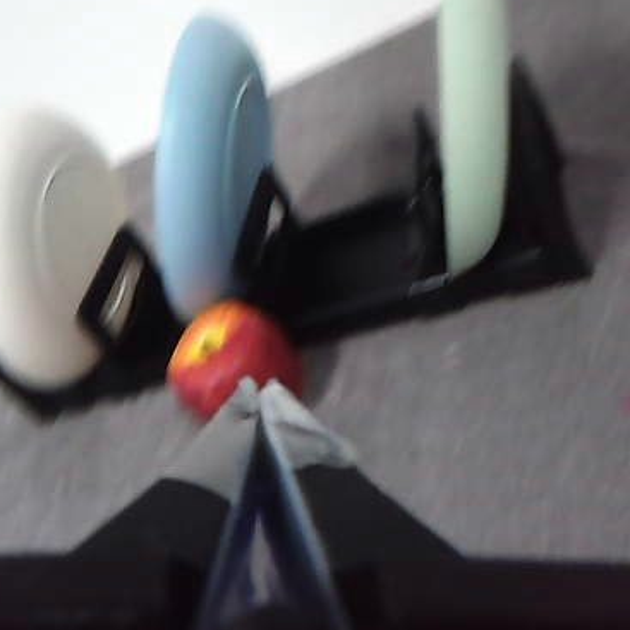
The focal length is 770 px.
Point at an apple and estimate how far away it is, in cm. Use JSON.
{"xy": [229, 356], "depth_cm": 40.8}
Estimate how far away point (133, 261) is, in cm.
59.1
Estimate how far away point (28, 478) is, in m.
0.533
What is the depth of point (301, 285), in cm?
52.2
